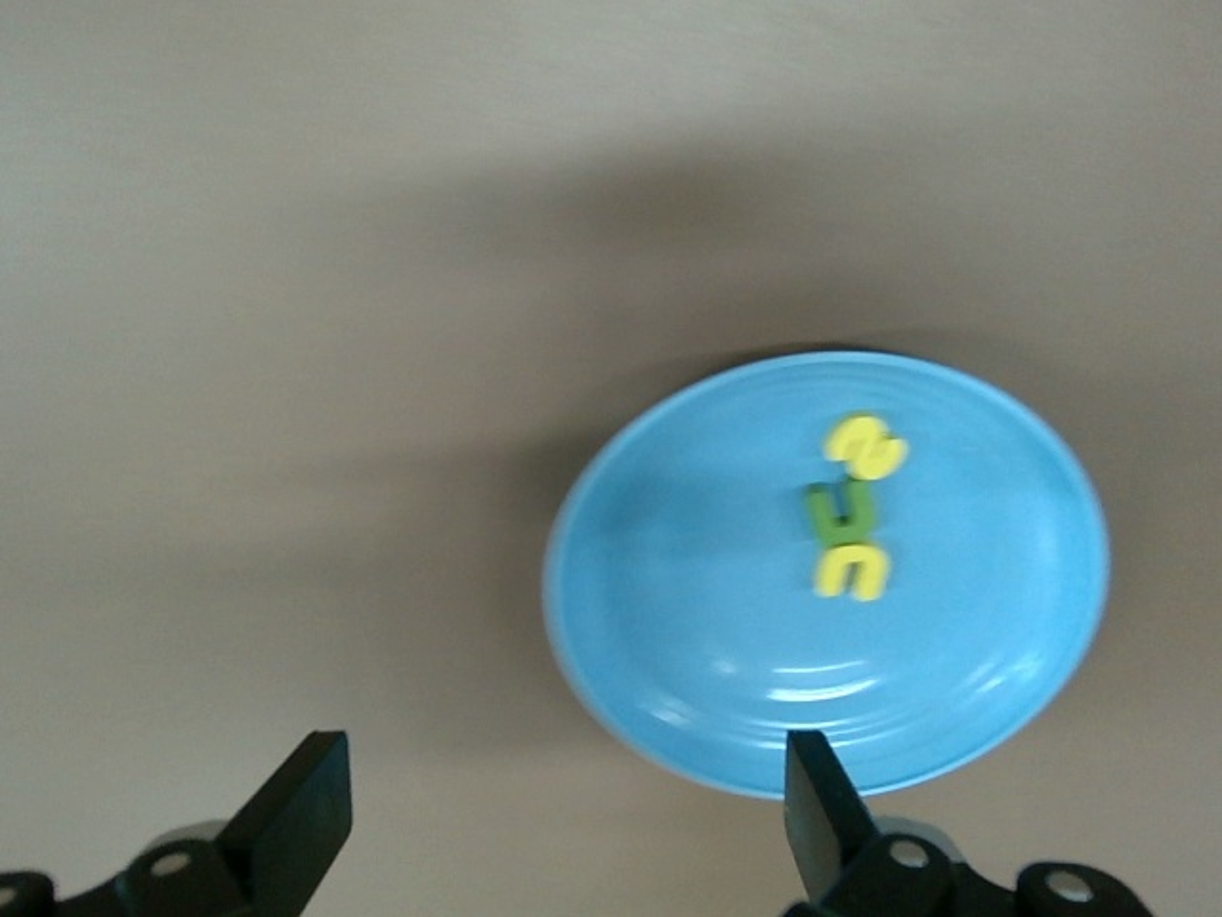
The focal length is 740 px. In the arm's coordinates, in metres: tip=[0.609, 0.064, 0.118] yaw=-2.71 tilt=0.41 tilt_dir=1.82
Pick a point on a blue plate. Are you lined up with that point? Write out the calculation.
Blue plate: at (707, 648)
Where the gripper would land: (610, 497)
Gap right in the picture ≈ 0.038 m
Gap up in the picture ≈ -0.074 m
Picture right, in the arm's axes = (cos(yaw), sin(yaw)) = (cos(-2.71), sin(-2.71)) = (-0.908, -0.418)
Picture up, in the arm's axes = (-sin(yaw), cos(yaw)) = (0.418, -0.908)
Move = gap right * picture right + gap up * picture up = 0.038 * (-0.908, -0.418) + (-0.074) * (0.418, -0.908) = (-0.065, 0.051) m
Goal = tip + move = (0.609, 0.064) + (-0.065, 0.051) = (0.544, 0.115) m
Length of the move = sqrt((-0.065)^2 + 0.051^2) = 0.083 m
Lined up (within 0.02 m)? 0.083 >= 0.02, so no
